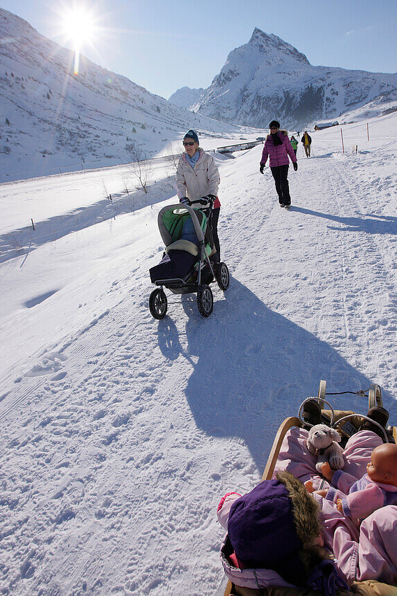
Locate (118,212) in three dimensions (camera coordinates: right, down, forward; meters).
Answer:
(-3.73, -4.12, 16.07)

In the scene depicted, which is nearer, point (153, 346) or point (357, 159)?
point (153, 346)

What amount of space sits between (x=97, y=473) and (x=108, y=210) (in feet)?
49.1

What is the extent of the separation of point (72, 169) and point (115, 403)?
162 feet

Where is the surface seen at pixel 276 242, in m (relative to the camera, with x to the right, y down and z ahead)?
(1.53, -1.11, 6.49)

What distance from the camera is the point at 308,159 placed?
16.3 m

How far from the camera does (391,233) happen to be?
225 inches

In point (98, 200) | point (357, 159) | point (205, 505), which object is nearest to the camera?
point (205, 505)

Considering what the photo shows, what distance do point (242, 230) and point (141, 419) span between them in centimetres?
538

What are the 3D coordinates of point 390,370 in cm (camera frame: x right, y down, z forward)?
(177, 65, 310)

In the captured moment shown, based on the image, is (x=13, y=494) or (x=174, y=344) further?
(x=174, y=344)

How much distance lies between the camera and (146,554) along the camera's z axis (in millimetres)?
2309

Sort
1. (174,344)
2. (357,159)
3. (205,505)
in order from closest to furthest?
(205,505) → (174,344) → (357,159)

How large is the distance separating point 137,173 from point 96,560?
26483 mm

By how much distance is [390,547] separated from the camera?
158cm

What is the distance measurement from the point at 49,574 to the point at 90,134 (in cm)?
7195

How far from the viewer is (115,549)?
7.81 ft

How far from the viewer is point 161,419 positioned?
3.24 meters

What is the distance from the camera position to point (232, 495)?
6.43ft

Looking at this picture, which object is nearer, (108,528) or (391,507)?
(391,507)

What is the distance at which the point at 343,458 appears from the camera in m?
2.18

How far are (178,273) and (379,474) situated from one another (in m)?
2.91

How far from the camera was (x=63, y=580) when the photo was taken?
2.30 meters
